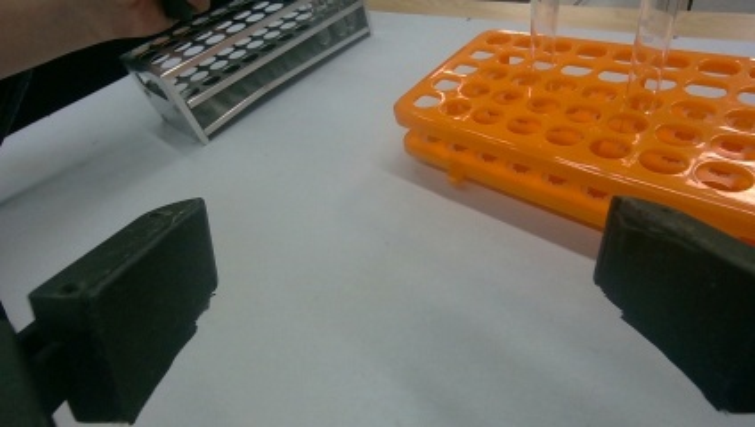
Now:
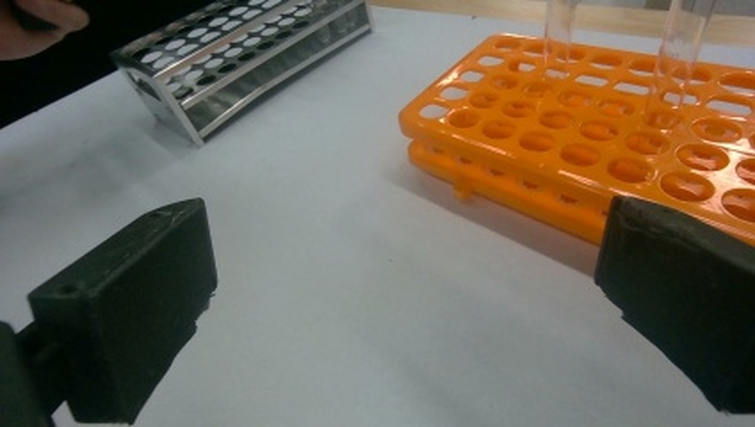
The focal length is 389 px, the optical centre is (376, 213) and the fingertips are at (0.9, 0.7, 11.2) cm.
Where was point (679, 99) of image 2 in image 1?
[656, 84]
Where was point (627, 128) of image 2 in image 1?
[610, 112]
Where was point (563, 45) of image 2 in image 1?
[550, 39]
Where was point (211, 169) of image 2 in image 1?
[214, 166]
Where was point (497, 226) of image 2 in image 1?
[490, 210]
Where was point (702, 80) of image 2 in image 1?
[679, 67]
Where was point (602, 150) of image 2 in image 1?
[585, 131]
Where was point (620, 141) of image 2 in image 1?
[602, 123]
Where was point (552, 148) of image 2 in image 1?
[539, 131]
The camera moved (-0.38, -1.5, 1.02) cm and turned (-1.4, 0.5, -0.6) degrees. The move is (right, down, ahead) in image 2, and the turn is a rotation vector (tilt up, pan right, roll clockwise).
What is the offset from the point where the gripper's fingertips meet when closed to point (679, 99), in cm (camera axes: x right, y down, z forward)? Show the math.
Same point in image 1: (656, 84)
Lens distortion: small
With the camera's turn undone = (656, 84) rotated by (1.4, -0.5, 0.6) degrees = (655, 77)
Parallax in x = 655 − 679 = -24 px
Pixels from centre = 655 − 376 = 279 px
Depth = (focal length × move right − pixels from centre × move ahead) ÷ parallax = (389 × (-0.38) − 279 × 1.02) ÷ (-24) = (-147.82 − 284.58) ÷ (-24) = -432.4 ÷ (-24) = 18.0 cm
Right of the camera ≈ 14.2 cm
Down from the camera ≈ -5.4 cm
Offset = (right, down, depth) − fingertips = (14.2, -5.4, 18.0) − (0.9, 0.7, 11.2) = (13.3, -6.1, 6.8) cm
Between the fingers? no
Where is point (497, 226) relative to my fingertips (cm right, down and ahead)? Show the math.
Same point in image 1: (490, 210)
Lens distortion: small
With the camera's turn undone = (490, 210) rotated by (1.4, -0.5, 0.6) degrees = (486, 202)
Parallax in y = 202 − 226 = -24 px
Pixels from centre = 202 − 213 = -11 px
Depth = (focal length × move down − pixels from centre × move ahead) ÷ parallax = (389 × (-1.5) − (-11) × 1.02) ÷ (-24) = (-583.5 − (-11.22)) ÷ (-24) = -572.28 ÷ (-24) = 23.8 cm
Right of the camera = (x − centre x) × depth ÷ focal length = (497 − 376) × 23.8 ÷ 389 = 7.4 cm
Down from the camera = (y − centre y) × depth ÷ focal length = (226 − 213) × 23.8 ÷ 389 = 0.8 cm
Offset = (right, down, depth) − fingertips = (7.4, 0.8, 23.8) − (0.9, 0.7, 11.2) = (6.5, 0.1, 12.6) cm
Between the fingers? no
